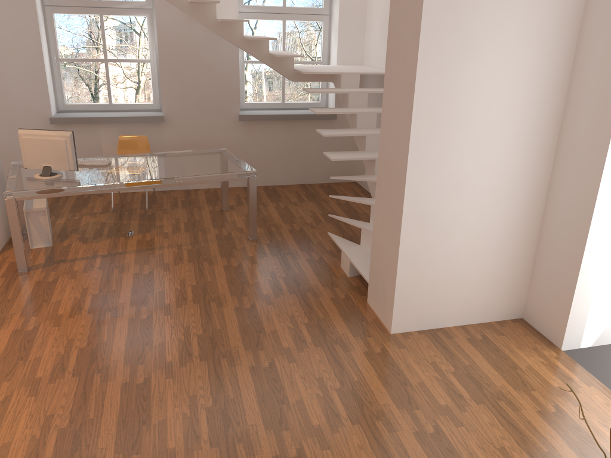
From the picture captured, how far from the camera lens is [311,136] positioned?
7.34 m

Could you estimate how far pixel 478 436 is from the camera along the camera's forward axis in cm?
296

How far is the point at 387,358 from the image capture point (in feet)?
11.9

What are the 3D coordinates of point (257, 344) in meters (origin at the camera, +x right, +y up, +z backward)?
(-0.34, -0.82, -3.74)

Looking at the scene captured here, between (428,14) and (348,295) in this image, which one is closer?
(428,14)

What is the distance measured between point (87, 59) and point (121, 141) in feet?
4.03

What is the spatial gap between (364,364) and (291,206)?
3.35 m

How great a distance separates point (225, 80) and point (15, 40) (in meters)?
2.42

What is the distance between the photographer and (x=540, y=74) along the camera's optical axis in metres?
3.47

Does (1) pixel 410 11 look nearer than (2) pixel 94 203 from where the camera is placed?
Yes

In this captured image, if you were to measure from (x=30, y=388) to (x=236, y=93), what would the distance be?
4627 mm

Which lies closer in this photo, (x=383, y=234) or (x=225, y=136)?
(x=383, y=234)

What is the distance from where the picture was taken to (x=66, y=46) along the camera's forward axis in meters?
8.06

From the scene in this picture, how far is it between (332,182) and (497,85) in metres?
4.34

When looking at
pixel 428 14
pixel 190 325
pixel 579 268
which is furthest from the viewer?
pixel 190 325

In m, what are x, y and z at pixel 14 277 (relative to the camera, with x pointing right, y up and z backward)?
(-2.54, -0.42, -4.62)

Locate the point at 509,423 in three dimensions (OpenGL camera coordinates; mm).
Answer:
(1178, -1126, -3058)

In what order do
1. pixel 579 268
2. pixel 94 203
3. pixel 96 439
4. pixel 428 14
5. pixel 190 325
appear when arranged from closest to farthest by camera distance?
1. pixel 96 439
2. pixel 428 14
3. pixel 579 268
4. pixel 190 325
5. pixel 94 203

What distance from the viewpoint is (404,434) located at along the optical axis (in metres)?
2.96

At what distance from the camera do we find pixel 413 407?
3.17 meters

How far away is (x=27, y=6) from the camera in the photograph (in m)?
5.97

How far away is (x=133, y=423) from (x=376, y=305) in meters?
2.00

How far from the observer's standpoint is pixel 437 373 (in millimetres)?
3492
